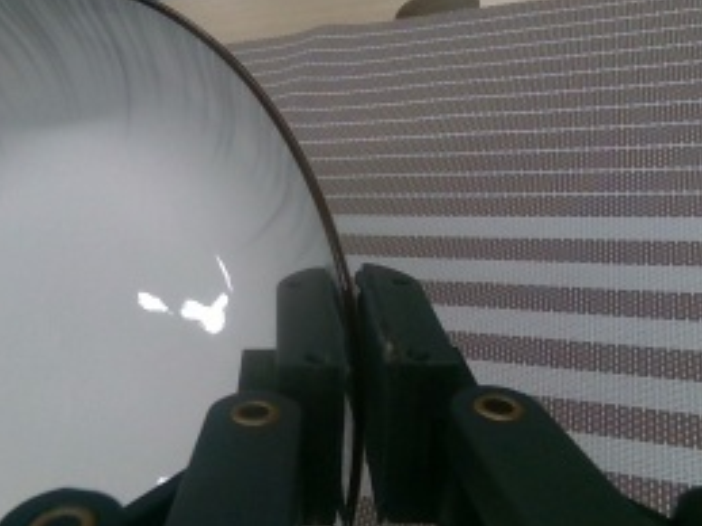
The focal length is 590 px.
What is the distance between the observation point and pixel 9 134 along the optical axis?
0.159m

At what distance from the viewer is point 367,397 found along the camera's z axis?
0.088 m

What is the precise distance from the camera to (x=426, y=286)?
25.2cm

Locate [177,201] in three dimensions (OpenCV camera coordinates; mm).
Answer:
(-47, -16, 155)

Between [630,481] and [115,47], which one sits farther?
[630,481]

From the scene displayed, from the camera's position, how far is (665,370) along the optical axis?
0.210 m

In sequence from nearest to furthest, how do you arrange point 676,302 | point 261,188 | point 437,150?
1. point 261,188
2. point 676,302
3. point 437,150

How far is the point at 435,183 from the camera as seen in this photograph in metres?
0.283

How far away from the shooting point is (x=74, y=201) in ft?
0.528

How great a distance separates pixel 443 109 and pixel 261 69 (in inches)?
5.20

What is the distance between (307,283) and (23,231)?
0.106 metres

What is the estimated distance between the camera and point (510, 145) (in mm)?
285

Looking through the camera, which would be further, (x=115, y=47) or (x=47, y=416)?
(x=47, y=416)

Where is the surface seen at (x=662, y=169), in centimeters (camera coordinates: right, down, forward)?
(12.7, -3.8, 25.6)

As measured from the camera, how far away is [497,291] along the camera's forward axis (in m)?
0.243

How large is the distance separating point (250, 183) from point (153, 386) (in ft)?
0.211

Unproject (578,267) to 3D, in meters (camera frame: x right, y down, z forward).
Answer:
(0.088, 0.002, 0.240)

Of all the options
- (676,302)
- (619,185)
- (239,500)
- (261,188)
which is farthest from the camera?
(619,185)

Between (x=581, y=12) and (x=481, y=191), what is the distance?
0.419 feet

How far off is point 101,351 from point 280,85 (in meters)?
0.242

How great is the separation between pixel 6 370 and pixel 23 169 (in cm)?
6.0

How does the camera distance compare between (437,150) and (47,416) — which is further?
(437,150)

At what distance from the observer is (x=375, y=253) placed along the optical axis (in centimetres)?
26.9
